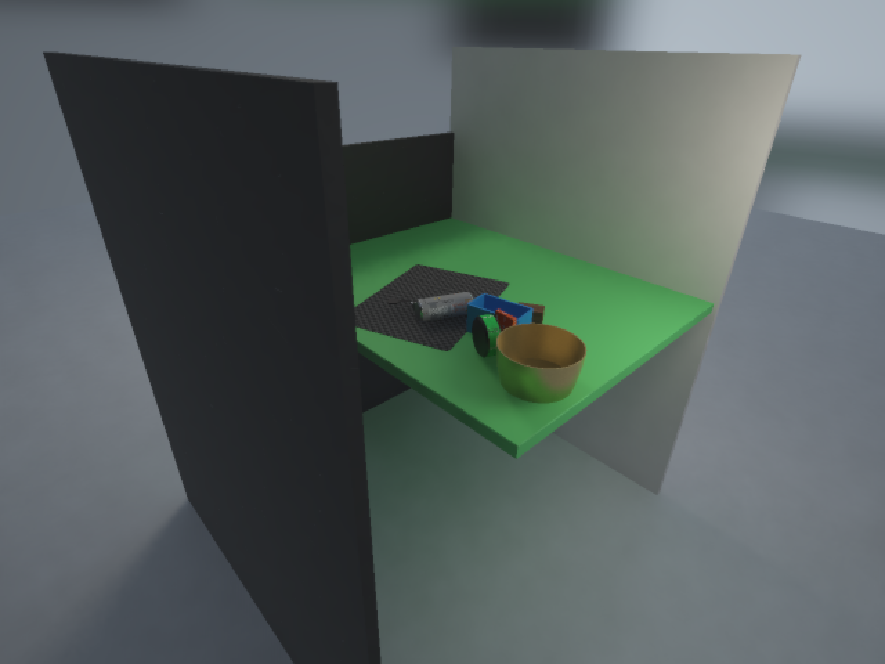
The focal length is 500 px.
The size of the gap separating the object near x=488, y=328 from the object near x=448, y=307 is 11.0 cm.
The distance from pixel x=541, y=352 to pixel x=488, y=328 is 12.2 cm.
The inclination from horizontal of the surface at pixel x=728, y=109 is 90 deg.
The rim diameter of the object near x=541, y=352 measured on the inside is 15.9 cm.
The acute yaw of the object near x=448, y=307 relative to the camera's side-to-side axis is 23 deg.
